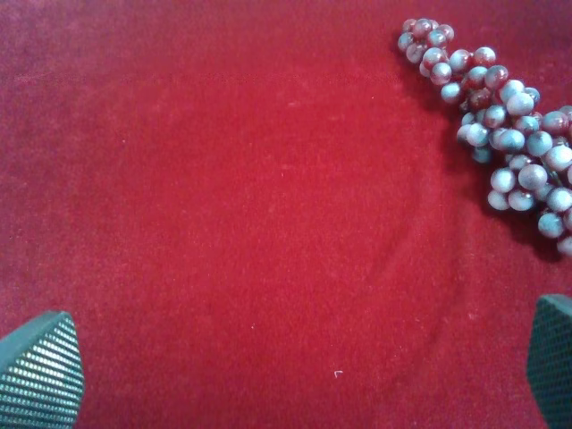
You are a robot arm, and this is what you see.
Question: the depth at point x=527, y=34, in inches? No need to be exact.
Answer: 21

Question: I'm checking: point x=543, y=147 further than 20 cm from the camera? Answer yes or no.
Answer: yes

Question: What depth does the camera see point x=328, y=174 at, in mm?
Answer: 449

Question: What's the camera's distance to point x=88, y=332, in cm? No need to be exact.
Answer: 38

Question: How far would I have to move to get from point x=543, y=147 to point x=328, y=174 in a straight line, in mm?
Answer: 160

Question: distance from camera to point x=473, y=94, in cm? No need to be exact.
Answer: 46

